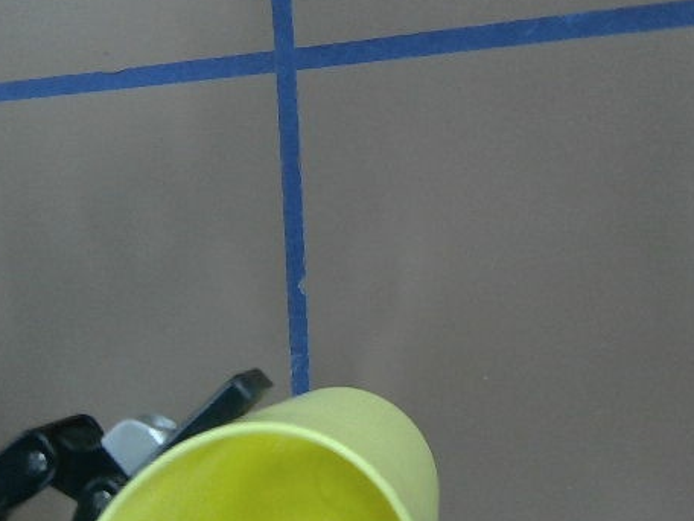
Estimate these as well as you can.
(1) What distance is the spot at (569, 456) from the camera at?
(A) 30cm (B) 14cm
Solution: (A)
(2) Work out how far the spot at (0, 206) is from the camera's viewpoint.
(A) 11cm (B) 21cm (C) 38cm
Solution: (C)
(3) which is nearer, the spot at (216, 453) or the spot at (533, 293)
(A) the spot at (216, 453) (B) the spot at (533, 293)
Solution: (A)
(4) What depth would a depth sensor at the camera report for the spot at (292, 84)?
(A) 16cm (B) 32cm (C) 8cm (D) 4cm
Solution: (B)
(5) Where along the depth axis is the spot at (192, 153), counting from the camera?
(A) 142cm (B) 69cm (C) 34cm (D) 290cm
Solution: (C)
